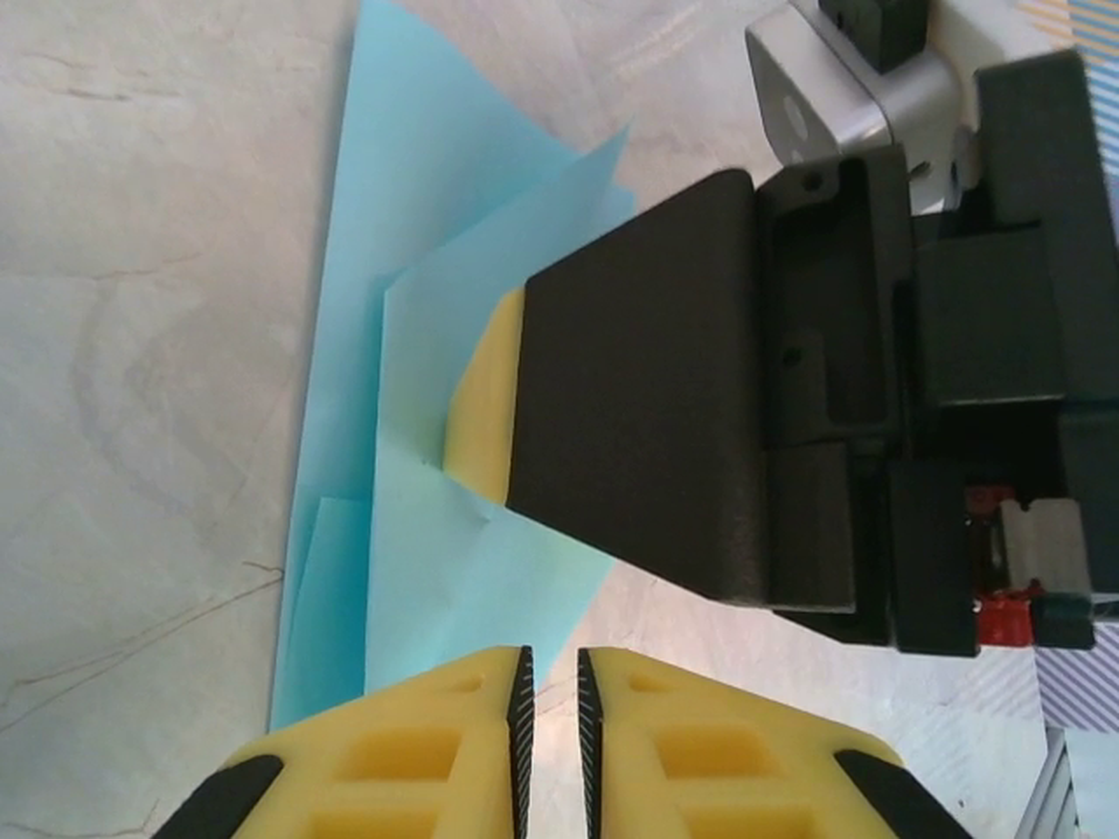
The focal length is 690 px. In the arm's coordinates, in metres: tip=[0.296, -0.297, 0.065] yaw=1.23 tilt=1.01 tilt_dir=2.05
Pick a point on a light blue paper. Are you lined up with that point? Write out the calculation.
Light blue paper: at (472, 572)
Where the gripper would land if lowered straight down: (361, 654)
Gap right in the picture: about 0.025 m
Gap up in the picture: about 0.014 m
Picture right, in the arm's axes = (cos(yaw), sin(yaw)) = (cos(1.23), sin(1.23)) = (0.334, 0.942)
Picture up, in the arm's axes = (-sin(yaw), cos(yaw)) = (-0.942, 0.334)
Move = gap right * picture right + gap up * picture up = 0.025 * (0.334, 0.942) + 0.014 * (-0.942, 0.334) = (-0.005, 0.028) m
New position = tip + move = (0.296, -0.297) + (-0.005, 0.028) = (0.291, -0.269) m
Distance to move = sqrt((-0.005)^2 + 0.028^2) = 0.028 m
Lined up (within 0.02 m)? 0.028 >= 0.02, so no
